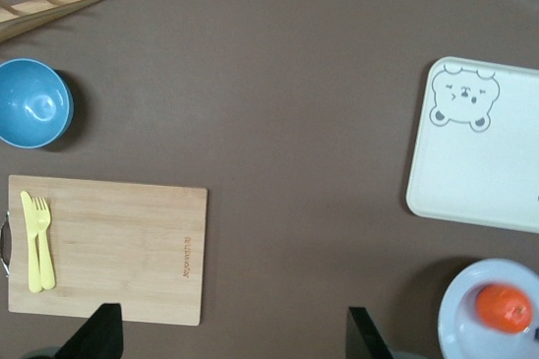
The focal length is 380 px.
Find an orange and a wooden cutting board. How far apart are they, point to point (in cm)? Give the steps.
Orange: pixel (504, 308), depth ≈ 61.8 cm
Wooden cutting board: pixel (128, 241), depth ≈ 63.9 cm
Gap across the image ≈ 63.0 cm
Depth gap = 63.9 − 61.8 = 2.1 cm
Total distance = √(gap across the image² + depth gap²) = √(63.0² + 2.1²) = 63.0 cm
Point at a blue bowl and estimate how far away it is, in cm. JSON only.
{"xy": [27, 98], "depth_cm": 60.7}
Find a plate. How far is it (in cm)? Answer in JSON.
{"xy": [477, 351], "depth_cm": 67.0}
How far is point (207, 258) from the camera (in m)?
0.653
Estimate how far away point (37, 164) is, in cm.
63.5
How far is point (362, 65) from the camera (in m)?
0.627
